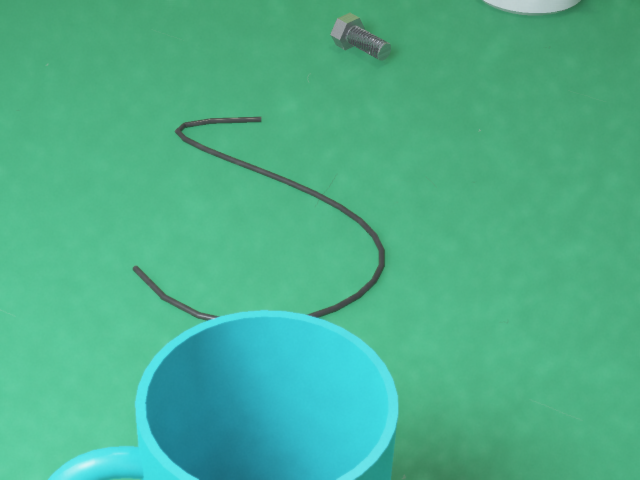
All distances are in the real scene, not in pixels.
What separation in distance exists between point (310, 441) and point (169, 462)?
95mm

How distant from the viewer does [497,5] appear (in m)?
0.803

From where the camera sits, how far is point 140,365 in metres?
0.548

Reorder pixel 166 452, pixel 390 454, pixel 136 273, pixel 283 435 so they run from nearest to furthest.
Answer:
1. pixel 390 454
2. pixel 166 452
3. pixel 283 435
4. pixel 136 273

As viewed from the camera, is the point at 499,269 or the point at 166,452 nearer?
the point at 166,452

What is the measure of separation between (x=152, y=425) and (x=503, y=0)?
0.478 m

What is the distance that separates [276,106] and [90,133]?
106 millimetres

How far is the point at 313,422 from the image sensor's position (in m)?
0.450

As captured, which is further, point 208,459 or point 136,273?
point 136,273

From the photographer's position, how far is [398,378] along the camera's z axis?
54.7 centimetres

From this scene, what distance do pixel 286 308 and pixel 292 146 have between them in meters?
0.131

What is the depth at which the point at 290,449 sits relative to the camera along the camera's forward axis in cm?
46.3

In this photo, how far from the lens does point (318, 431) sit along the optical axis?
1.480 feet

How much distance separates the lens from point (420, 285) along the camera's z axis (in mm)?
596

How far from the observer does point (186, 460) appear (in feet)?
1.467

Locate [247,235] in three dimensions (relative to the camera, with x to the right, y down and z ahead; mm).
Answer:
(-36, -2, 621)

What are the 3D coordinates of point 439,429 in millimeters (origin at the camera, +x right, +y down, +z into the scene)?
(50, 80, 525)

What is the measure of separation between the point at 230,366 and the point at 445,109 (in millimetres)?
323

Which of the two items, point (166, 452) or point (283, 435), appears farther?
point (283, 435)

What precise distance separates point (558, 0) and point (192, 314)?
361 millimetres

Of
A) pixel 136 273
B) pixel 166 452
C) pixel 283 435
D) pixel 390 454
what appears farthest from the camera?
pixel 136 273

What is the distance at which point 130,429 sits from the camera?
51.9 cm

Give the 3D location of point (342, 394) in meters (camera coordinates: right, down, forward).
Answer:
(0.008, 0.053, 0.432)
